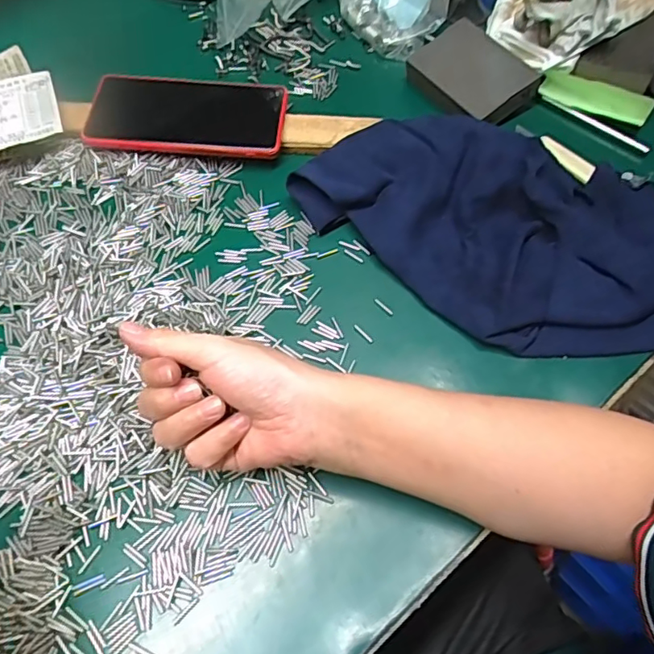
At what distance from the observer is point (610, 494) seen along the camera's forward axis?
0.29 m

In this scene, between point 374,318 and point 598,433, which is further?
point 374,318

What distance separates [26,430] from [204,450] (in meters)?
0.13

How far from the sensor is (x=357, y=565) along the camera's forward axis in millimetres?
330

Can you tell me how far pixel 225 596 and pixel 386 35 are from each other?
0.49 metres

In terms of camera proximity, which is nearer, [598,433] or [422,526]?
[598,433]

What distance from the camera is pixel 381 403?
1.003 feet

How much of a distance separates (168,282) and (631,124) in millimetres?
421

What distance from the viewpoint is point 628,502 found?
0.29m

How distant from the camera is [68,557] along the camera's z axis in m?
0.33

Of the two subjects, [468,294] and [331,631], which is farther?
[468,294]

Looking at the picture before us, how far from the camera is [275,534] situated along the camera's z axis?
336 mm

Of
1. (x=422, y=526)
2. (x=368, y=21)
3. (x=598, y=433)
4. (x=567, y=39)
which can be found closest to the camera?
(x=598, y=433)

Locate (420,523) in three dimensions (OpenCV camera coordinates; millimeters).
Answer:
(55, 116, 338)

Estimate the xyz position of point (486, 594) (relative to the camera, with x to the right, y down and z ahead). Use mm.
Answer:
(131, 218, 470)

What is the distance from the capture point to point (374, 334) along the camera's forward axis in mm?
394

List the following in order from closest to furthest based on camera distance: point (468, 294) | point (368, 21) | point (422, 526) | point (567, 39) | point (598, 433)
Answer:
point (598, 433) < point (422, 526) < point (468, 294) < point (567, 39) < point (368, 21)

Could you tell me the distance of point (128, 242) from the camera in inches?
16.81

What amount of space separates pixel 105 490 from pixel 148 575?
5.7 centimetres

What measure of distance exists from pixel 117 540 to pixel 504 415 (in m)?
0.23

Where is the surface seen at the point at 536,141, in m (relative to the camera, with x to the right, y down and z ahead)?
(0.171, -0.151, 0.444)

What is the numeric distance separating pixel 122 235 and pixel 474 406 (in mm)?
292

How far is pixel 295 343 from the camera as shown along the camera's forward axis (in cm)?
39.0
